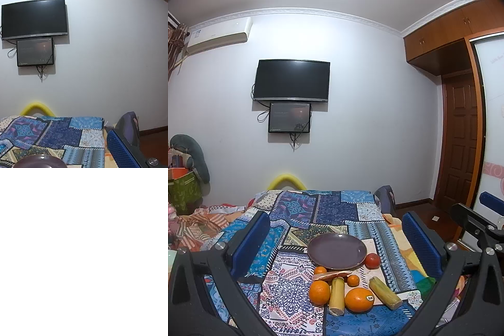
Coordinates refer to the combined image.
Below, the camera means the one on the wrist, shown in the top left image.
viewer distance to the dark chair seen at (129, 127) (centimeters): 152.7
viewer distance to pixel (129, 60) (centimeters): 168.9
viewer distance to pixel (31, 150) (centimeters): 58.1
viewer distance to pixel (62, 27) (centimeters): 145.9
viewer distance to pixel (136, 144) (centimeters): 148.4
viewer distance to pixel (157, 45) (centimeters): 174.3
